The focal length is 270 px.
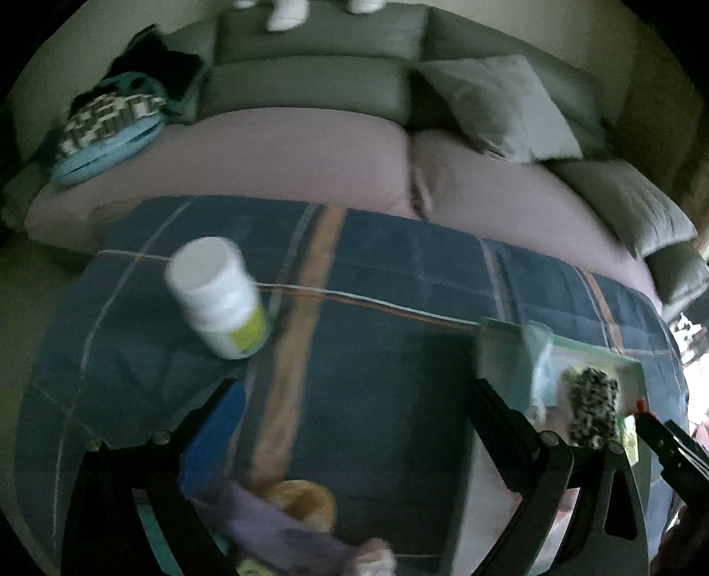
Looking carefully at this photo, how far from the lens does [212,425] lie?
0.08 meters

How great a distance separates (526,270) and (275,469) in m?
0.37

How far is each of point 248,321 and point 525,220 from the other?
46.7 cm

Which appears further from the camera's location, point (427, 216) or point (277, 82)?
point (277, 82)

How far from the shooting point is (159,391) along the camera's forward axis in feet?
0.61

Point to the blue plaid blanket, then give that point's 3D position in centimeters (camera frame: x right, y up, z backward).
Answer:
(390,377), at (3.1, -6.0, -21.8)

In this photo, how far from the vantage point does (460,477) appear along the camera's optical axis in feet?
0.56

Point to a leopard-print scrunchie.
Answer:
(592, 408)

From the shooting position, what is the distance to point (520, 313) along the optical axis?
268mm

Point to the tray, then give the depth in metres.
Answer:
(501, 337), 0.226 metres

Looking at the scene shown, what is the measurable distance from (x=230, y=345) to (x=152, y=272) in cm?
16.5

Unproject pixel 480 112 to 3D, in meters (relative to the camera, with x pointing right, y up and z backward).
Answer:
(0.323, 0.492, -0.510)

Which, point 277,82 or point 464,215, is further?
point 277,82

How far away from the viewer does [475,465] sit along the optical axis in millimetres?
176

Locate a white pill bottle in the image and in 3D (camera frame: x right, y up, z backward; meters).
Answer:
[217, 297], at (-0.085, 0.005, -0.155)

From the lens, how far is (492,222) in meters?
0.39

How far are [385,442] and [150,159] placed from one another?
77.4 centimetres

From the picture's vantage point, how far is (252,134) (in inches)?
20.49

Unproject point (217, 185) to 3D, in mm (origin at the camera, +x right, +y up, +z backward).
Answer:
(-230, 202, -387)

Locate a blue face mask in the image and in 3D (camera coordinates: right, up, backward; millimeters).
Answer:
[543,368], at (158, -53, -182)

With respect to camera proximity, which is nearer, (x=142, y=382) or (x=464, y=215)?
(x=142, y=382)

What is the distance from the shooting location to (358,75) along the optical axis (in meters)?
0.62
